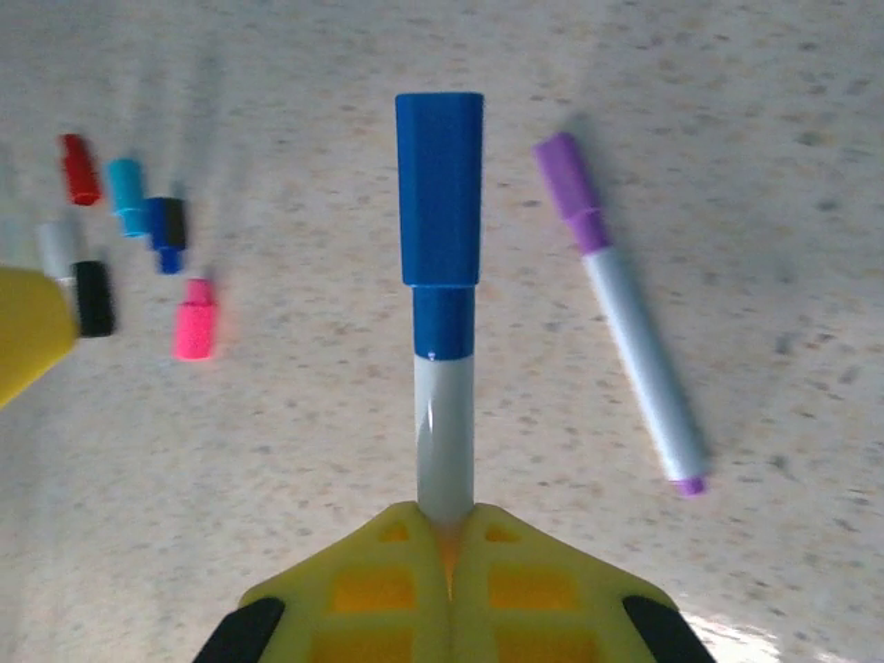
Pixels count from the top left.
direction to move the blue pen located at (444, 415) to reach the dark blue cap located at (169, 228), left or right: left
The translation of the dark blue cap located at (169, 228) that puts it where the purple pen located at (633, 352) is, in camera coordinates, is 17.5 cm to the right, 5.2 cm down and 8.1 cm back.
the on-screen vertical direction for getting the black cap located at (93, 297) to the cyan cap located at (129, 194) is up
toward the pink cap located at (195, 318), the camera-relative depth direction for the purple pen located at (633, 352): farther
Along the image's vertical axis, the black cap located at (93, 297) is displaced from the red cap located at (79, 167) in this direction: down.
The depth of the cyan cap located at (129, 194) relative to the blue pen located at (444, 415), from the camera's perspective: farther.
Left/right direction to push the purple pen located at (633, 352) to the pink cap located at (195, 318): left.
Carrying the cyan cap located at (129, 194) to the purple pen located at (633, 352) means a horizontal move to the right in the frame.
